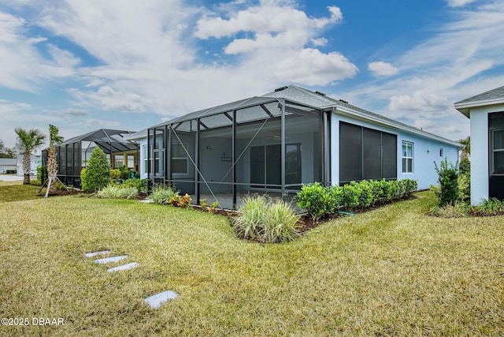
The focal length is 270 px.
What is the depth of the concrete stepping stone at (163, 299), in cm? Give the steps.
Endpoints: (147, 304), (176, 292)
Real size ≈ 31.3 cm
Size in the image = √((176 − 147)² + (304 − 292)²) = 31 px
Distance from the camera = focal length × real size ÷ size in the image = 270 × 31.3 ÷ 31 = 272.6 cm
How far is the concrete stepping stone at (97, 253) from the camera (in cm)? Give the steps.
Endpoints: (84, 256), (111, 251)
Real size ≈ 41.2 cm
Size in the image = √((111 − 84)² + (256 − 251)²) = 27 px
Distance from the camera = focal length × real size ÷ size in the image = 270 × 41.2 ÷ 27 = 412.0 cm
